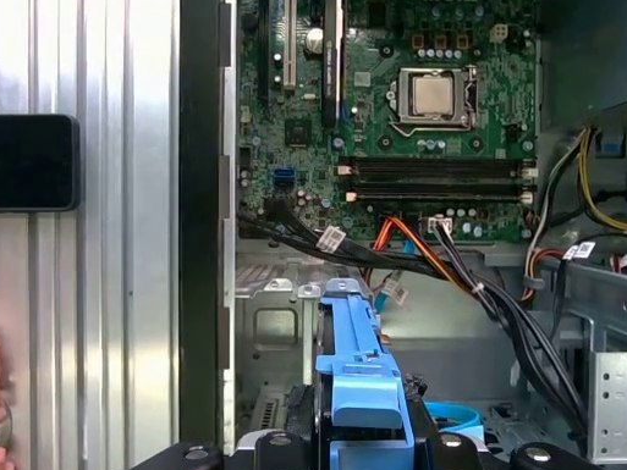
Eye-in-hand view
- So how far away from us is the surface at <58, 369> in this picture?
[a] 16.5 inches [b] 42.9 inches [c] 69.3 inches [d] 26.6 inches
- [a]
- Depth of the surface at <55, 245> from the viewer?
[a] 11.2 inches [b] 16.2 inches
- [b]
- So how far is the surface at <58, 369> from the surface at <612, 178>?
[a] 13.5 inches [b] 19.7 inches
- [b]
- depth from camera for the surface at <423, 29>
[a] 28.6 inches [b] 8.1 inches [c] 4.3 inches [d] 15.2 inches
- [d]
- Distance from camera: which is greater, the surface at <612, 178> or the surface at <535, 329>?
[a] the surface at <535, 329> [b] the surface at <612, 178>
- [b]
- Work out how far the surface at <247, 294> is from the camera's viewpoint.
[a] 10.1 inches [b] 1.1 inches [c] 2.4 inches [d] 4.9 inches
- [a]
- How far does the surface at <191, 325> lie from the point of view of this shot?
[a] 4.9 inches [b] 9.4 inches
- [b]
